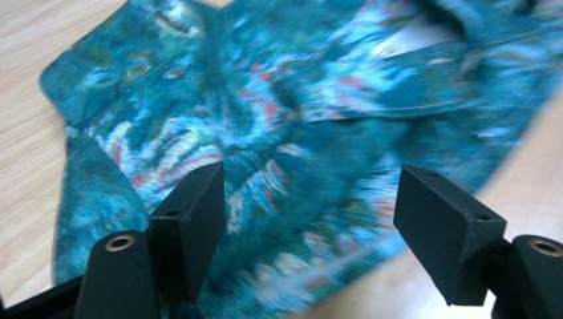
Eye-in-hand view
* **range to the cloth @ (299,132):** 14.9 cm
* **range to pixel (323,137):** 14.8 cm
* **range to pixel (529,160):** 15.0 cm
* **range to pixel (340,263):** 12.3 cm
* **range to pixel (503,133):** 15.8 cm
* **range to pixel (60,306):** 6.0 cm
